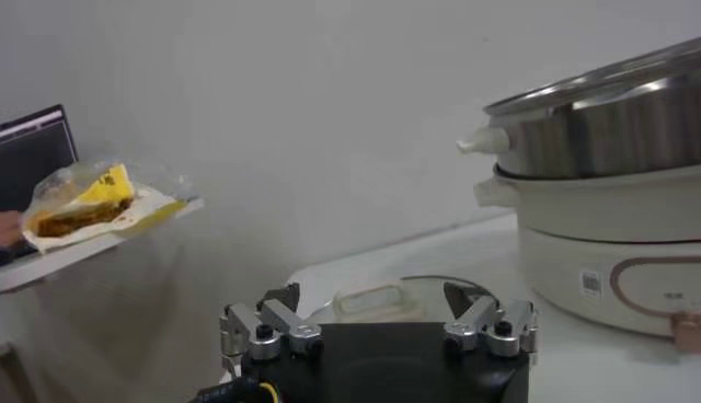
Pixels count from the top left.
Of the spot at pixel column 428, row 287 and the spot at pixel column 586, row 249, the shallower in depth is the spot at pixel column 586, row 249.
Seen from the camera, the spot at pixel column 101, row 91 lies at a depth of 29.4 inches.
The depth of the spot at pixel column 187, row 196 is 25.1 inches.
From the viewpoint of this photo, the spot at pixel column 148, row 88 is 28.9 inches away.
In this image, the depth of the spot at pixel column 308, row 164 is roughly 28.7 inches.
